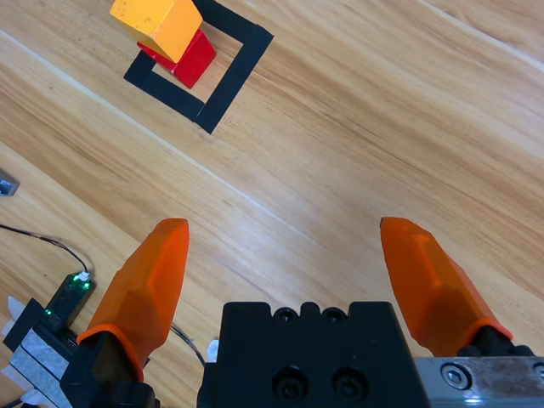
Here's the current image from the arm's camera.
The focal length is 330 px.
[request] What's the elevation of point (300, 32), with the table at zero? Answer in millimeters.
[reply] ~0 mm
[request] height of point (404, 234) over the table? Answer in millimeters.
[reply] ~156 mm
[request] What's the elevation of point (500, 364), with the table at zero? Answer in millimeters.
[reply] ~205 mm
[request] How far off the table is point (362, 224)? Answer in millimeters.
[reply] ~0 mm
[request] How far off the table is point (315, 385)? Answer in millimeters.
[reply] ~221 mm
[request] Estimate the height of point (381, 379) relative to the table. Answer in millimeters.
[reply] ~219 mm
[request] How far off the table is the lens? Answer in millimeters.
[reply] ~288 mm
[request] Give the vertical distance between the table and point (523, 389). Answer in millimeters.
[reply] ~209 mm
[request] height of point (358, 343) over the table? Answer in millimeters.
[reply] ~212 mm
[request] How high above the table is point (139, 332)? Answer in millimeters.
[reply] ~195 mm
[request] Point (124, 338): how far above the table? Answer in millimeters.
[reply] ~205 mm
